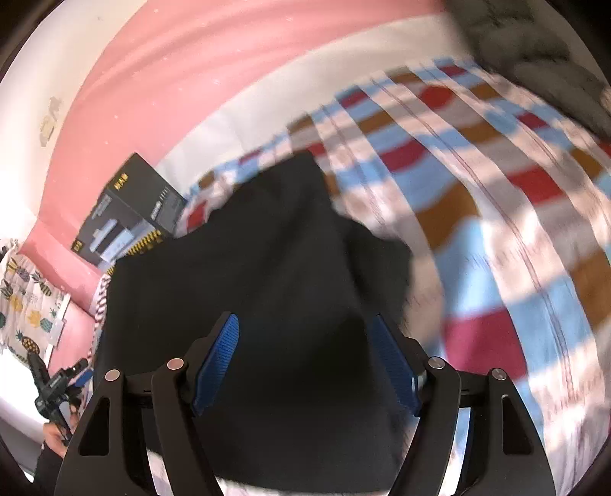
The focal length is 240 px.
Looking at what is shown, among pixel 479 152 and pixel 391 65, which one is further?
pixel 391 65

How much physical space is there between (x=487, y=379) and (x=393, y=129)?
41.8 centimetres

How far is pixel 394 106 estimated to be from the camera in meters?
0.39

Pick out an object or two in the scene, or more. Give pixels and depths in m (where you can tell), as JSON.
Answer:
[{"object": "box", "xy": [126, 218], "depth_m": 0.474}, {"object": "pineapple-print curtain", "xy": [23, 298]}, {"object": "garment", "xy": [267, 248]}, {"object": "bedspread", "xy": [497, 229], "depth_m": 0.171}]

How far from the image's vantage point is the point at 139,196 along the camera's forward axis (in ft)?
1.59

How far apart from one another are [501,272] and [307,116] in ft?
1.83

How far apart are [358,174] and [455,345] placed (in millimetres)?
277

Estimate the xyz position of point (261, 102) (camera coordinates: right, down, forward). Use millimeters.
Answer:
(-109, -396, 504)

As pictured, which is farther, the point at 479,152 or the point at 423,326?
the point at 479,152

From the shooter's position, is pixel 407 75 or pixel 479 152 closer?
pixel 479 152

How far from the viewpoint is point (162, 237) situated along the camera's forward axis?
546mm

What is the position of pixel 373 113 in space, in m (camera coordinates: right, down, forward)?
(0.146, -0.296, 0.409)

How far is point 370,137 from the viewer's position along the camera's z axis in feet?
1.25

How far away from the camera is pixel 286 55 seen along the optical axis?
0.41 metres

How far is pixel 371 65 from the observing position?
429 mm

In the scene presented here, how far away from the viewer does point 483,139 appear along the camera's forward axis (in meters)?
0.24

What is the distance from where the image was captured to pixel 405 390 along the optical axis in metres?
0.07

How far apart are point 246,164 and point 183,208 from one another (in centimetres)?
25.0
